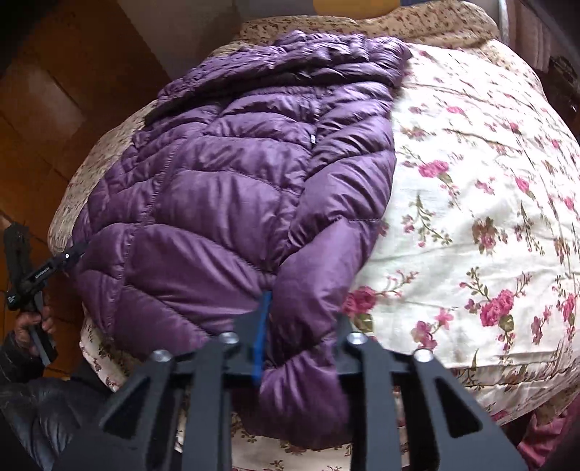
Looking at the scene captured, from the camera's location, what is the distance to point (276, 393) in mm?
70

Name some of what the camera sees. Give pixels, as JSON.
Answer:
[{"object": "jacket", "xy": [232, 188]}, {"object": "bed", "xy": [489, 203]}, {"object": "wooden wall", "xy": [54, 109]}]

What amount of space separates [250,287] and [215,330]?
0.096ft

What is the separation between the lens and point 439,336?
0.272 ft

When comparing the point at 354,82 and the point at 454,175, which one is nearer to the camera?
the point at 454,175

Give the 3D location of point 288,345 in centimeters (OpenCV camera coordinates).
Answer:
(-0.1, 4.3, 8.6)

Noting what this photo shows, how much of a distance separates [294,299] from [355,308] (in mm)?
34

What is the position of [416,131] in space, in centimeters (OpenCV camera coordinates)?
(10.7, -9.3, 14.9)

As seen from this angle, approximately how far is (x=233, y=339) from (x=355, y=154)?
4.68 inches

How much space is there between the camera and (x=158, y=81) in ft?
3.888

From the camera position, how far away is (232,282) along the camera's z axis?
111mm

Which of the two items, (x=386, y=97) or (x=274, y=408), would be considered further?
(x=386, y=97)

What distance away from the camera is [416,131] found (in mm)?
149

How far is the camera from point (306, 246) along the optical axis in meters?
0.105

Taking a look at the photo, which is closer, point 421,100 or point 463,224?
point 463,224

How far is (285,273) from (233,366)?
0.048m

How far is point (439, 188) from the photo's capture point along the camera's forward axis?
0.393ft

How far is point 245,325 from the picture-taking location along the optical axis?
0.278ft
